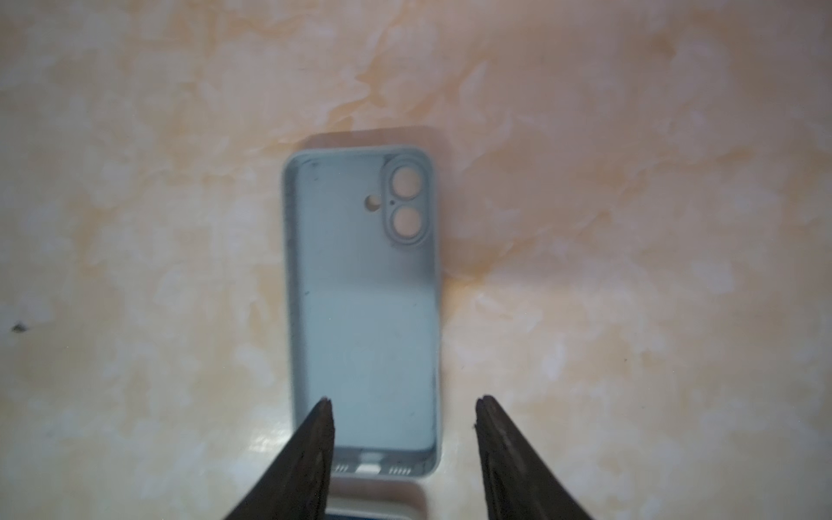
How far does the camera sit from the pale blue case (centimeters)? No need to be exact.

14

How long is the pale blue case, measured along its longest visible side (centimeters)? No need to be exact.

15

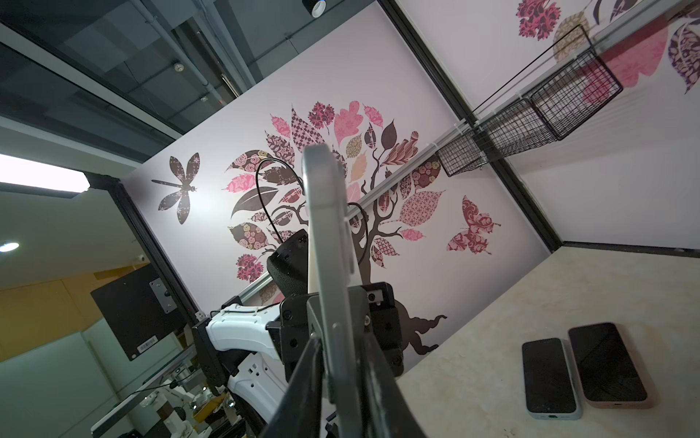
How far does the camera sit from the phone at column 550, row 396 (centimeters)? No need to be exact.

41

How long is the phone at column 550, row 396, measured along its longest visible side (centimeters)? No need to be exact.

14

